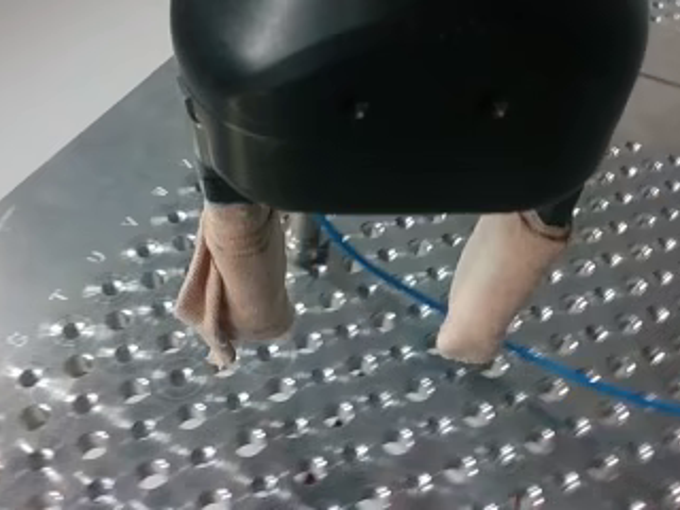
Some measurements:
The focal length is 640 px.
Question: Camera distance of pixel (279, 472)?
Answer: 18.6cm.

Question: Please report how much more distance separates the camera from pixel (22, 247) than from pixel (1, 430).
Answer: 4.6cm.

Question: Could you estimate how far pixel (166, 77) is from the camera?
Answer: 31.1cm.

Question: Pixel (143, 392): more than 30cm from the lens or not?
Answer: No.

